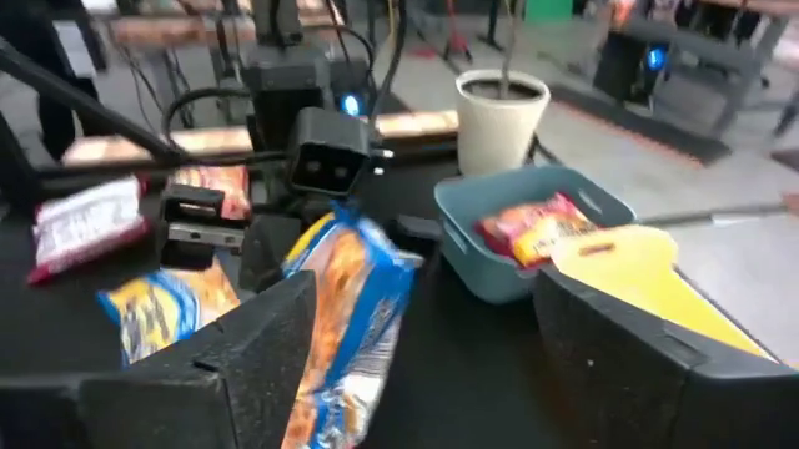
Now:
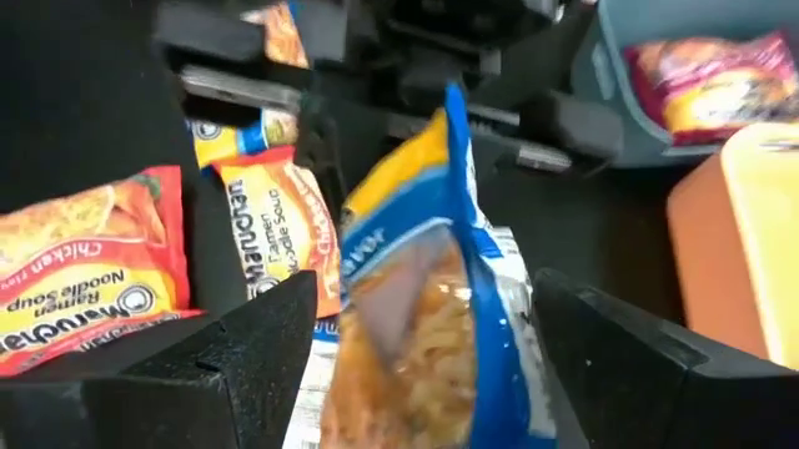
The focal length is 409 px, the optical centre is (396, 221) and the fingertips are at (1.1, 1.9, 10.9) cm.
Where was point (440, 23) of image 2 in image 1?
[320, 180]
